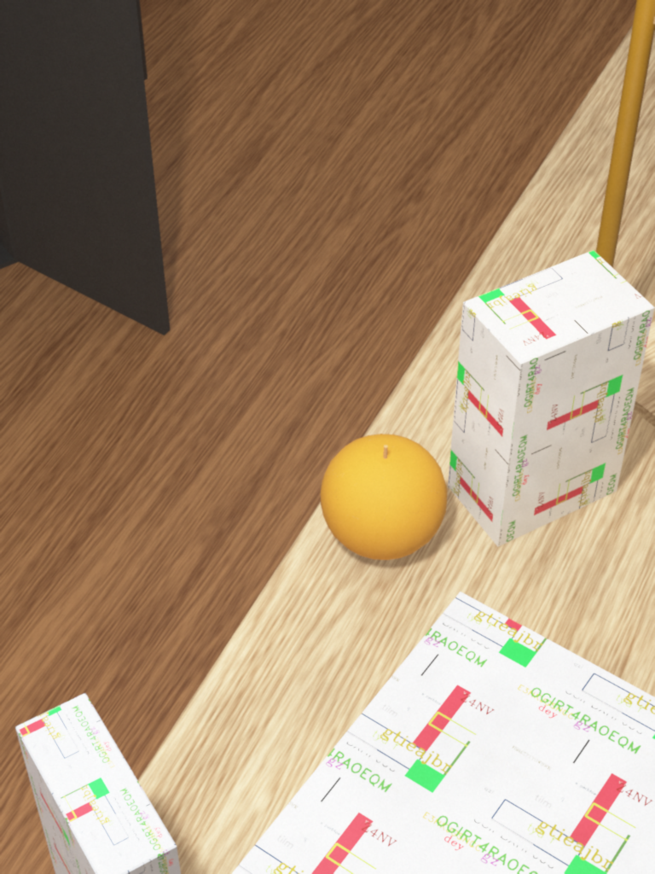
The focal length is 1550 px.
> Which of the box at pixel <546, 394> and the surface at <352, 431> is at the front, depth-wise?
The box at pixel <546, 394>
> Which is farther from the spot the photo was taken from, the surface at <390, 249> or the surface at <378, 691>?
The surface at <390, 249>
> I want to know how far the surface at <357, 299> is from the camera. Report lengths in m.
2.32 metres
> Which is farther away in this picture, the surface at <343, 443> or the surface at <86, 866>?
The surface at <343, 443>
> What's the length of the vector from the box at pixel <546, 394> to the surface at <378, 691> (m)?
0.21 metres
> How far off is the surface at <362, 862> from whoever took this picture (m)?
0.87 metres
